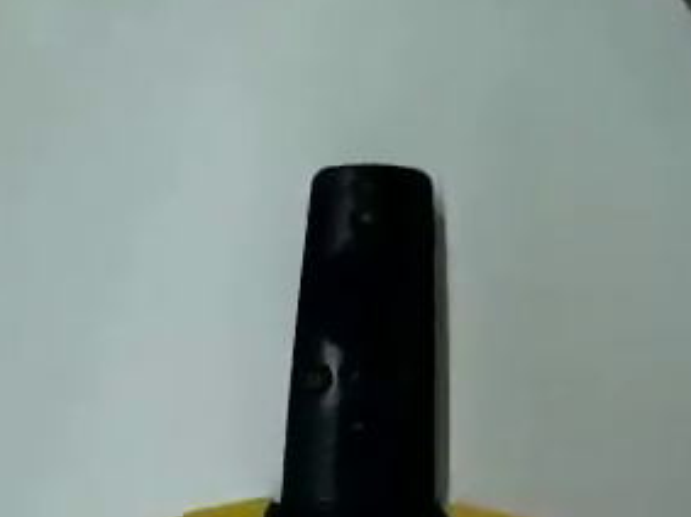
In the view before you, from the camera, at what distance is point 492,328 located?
0.154 m

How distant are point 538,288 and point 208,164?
0.125m

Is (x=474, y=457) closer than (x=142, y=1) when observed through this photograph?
Yes

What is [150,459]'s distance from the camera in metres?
0.140

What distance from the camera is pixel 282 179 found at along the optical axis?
0.181m

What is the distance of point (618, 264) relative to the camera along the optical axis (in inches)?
6.29

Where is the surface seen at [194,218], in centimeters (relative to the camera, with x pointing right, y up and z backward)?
(-5.3, 1.4, -17.6)

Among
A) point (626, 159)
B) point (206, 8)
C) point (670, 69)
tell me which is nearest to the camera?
point (626, 159)

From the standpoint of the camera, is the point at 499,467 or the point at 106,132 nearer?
the point at 499,467

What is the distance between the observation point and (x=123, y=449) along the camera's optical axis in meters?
0.141

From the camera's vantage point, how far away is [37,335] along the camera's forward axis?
0.159 metres

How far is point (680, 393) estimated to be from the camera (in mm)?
139

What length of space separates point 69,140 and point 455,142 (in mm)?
161

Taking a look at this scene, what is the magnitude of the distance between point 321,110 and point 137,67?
3.72 inches

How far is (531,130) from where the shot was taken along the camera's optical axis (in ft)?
0.611

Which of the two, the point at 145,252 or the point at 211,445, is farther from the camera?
the point at 145,252

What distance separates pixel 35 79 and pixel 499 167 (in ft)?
0.742

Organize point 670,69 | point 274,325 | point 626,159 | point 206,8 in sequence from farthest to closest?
point 206,8 > point 670,69 > point 626,159 > point 274,325

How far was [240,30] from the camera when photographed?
220 millimetres

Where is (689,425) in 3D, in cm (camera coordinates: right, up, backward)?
(11.0, -5.5, -13.3)

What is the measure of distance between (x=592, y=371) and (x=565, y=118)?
10.2 cm

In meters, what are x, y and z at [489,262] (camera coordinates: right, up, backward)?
(0.047, -0.001, -0.163)

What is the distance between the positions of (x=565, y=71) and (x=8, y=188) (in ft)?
0.813
